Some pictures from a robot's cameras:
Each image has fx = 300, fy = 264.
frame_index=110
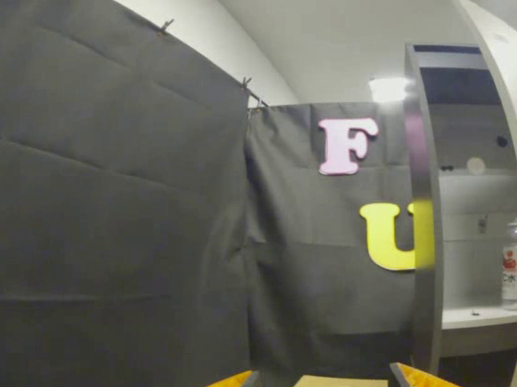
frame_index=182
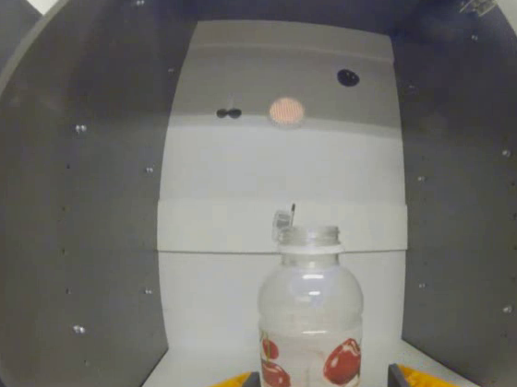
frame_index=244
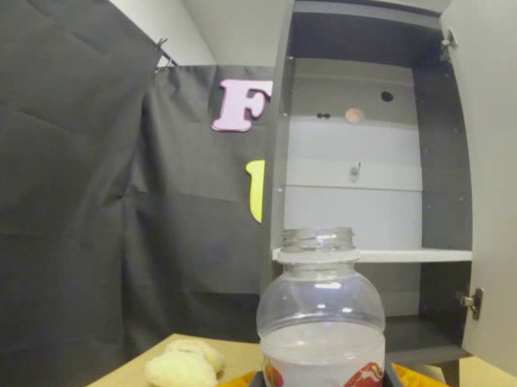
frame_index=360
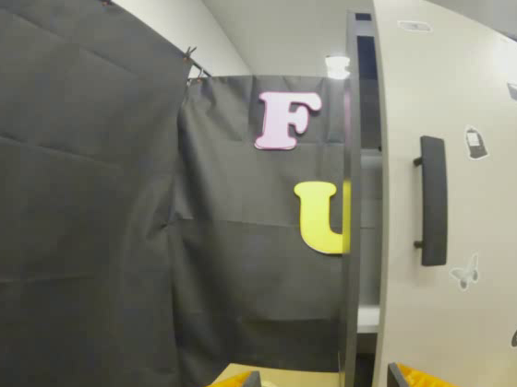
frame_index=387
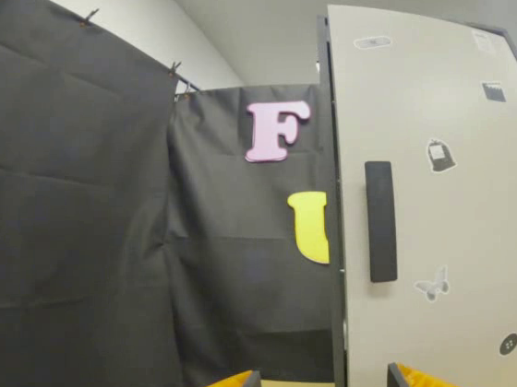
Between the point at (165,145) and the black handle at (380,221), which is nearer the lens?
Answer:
black handle at (380,221)
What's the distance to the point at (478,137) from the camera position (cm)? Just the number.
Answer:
30.7
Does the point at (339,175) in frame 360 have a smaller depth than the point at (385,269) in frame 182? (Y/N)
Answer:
N
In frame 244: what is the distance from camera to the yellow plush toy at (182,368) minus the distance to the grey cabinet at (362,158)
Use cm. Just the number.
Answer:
-30.2
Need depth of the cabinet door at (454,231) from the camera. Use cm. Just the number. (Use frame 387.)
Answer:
29.4
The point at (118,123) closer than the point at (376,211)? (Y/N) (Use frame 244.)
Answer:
N
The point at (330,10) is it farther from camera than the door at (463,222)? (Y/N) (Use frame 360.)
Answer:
Y
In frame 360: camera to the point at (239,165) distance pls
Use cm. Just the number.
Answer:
127.0
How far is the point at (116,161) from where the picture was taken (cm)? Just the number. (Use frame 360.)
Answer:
95.1
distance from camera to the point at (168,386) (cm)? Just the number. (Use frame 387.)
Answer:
86.8
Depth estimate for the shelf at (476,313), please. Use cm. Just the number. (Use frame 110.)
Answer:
41.8
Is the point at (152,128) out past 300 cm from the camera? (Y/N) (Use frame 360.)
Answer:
N
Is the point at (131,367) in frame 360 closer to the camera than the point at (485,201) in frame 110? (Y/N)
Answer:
N
